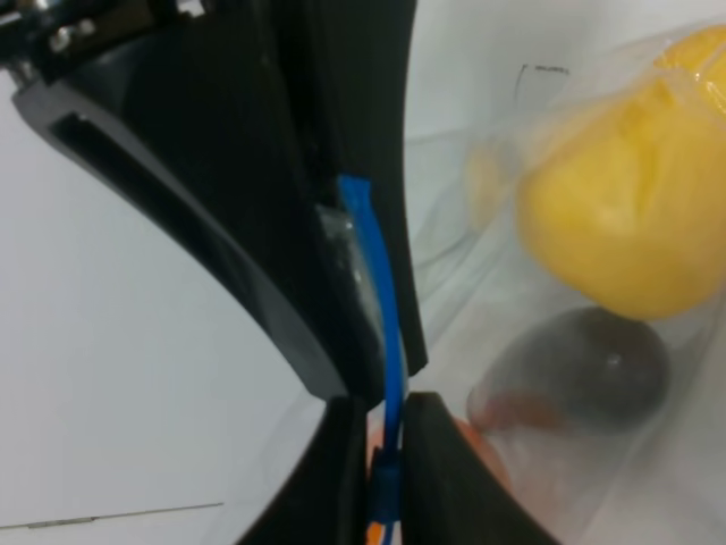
depth from camera for the blue zipper strip at pixel (386, 308)
10.2 cm
What depth would a depth sensor at the camera report for pixel (255, 240)?
9.1 cm
Guess how far pixel (104, 484) is from the lens.
50.3 cm
